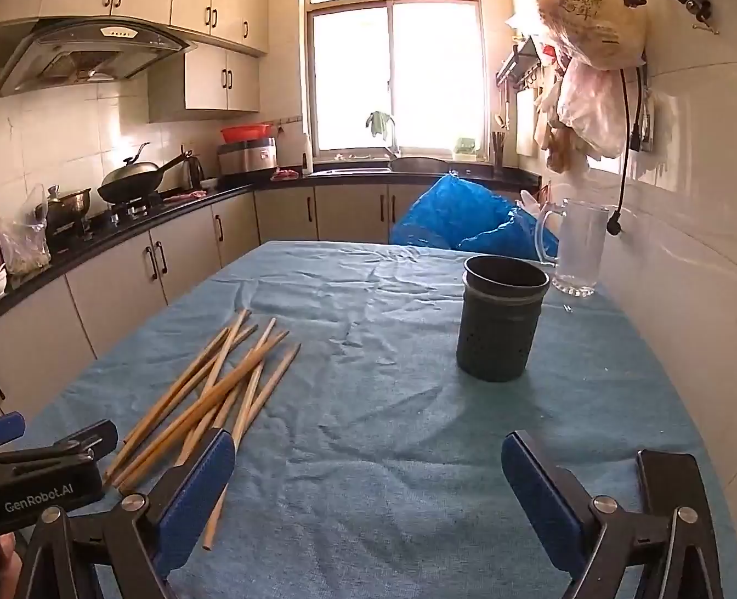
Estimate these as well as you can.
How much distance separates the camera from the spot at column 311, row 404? approx. 0.277 m
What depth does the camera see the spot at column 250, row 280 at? approx. 0.534 m
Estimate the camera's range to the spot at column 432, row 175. approx. 1.472 m
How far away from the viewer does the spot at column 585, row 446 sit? approx. 0.214 m
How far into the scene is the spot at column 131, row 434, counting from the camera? approx. 0.226 m
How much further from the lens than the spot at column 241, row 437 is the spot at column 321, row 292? approx. 0.246 m
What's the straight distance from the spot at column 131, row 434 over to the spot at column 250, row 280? approx. 0.341 m
